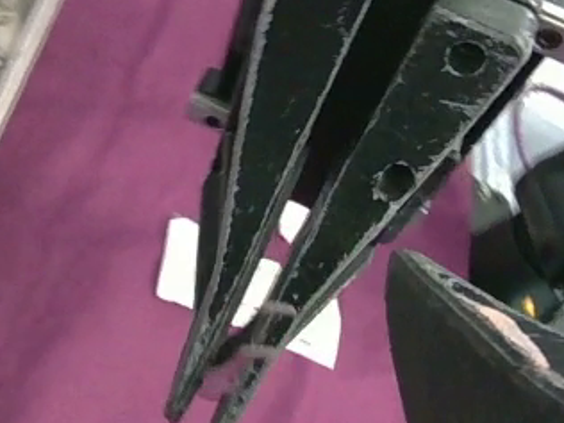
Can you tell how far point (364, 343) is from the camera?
53.0 cm, roughly.
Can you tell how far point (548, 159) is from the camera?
55.1 cm, roughly.
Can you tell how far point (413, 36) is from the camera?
17.0 cm, roughly.
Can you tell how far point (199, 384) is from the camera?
19.3 cm, roughly.
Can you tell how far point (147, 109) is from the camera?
51.7 cm, roughly.
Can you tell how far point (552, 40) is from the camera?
17.9 cm, roughly.
